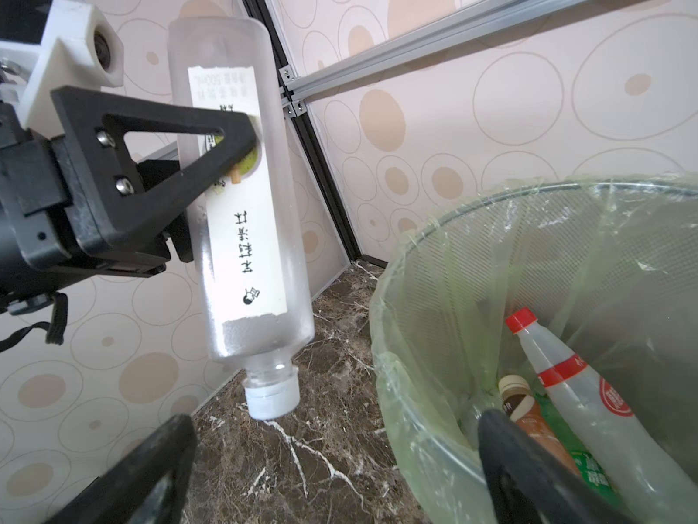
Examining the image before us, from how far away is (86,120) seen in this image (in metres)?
0.117

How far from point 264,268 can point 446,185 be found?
0.446 m

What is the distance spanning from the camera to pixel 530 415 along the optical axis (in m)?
0.315

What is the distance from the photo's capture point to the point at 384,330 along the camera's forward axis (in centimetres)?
21.8

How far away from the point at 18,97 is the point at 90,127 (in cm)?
8.0

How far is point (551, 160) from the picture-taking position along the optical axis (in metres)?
0.384

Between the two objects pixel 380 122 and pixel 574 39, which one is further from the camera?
pixel 380 122

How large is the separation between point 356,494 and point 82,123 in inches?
18.35

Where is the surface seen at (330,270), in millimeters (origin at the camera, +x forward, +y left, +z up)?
(836, 54, -22)

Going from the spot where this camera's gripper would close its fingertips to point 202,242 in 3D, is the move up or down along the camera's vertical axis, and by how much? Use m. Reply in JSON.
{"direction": "up", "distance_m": 0.059}

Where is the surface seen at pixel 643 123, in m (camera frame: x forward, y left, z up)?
(0.307, -0.296, 0.131)

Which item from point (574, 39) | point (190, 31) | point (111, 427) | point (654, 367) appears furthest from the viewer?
point (111, 427)

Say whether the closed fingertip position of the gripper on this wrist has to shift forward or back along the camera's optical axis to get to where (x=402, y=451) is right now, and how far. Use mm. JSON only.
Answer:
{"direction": "forward", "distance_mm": 69}

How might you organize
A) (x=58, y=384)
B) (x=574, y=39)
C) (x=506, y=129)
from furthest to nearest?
(x=58, y=384)
(x=506, y=129)
(x=574, y=39)

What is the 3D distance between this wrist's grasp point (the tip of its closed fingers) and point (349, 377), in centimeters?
46.9

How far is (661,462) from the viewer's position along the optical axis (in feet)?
0.903

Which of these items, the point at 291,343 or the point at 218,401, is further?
the point at 218,401

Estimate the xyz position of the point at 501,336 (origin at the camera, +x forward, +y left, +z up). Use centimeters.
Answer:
(35.8, -18.1, -8.3)

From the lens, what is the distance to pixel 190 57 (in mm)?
148

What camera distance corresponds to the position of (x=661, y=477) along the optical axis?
27.2cm

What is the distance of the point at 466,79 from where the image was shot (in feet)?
1.286

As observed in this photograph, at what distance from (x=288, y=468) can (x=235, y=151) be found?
18.60 inches

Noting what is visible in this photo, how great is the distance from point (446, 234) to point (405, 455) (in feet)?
0.655

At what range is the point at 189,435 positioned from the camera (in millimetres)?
94

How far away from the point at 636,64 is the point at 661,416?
1.023 feet

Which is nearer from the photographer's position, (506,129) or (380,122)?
(506,129)

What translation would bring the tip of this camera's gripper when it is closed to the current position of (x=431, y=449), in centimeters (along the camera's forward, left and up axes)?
(5.4, -4.6, -3.8)
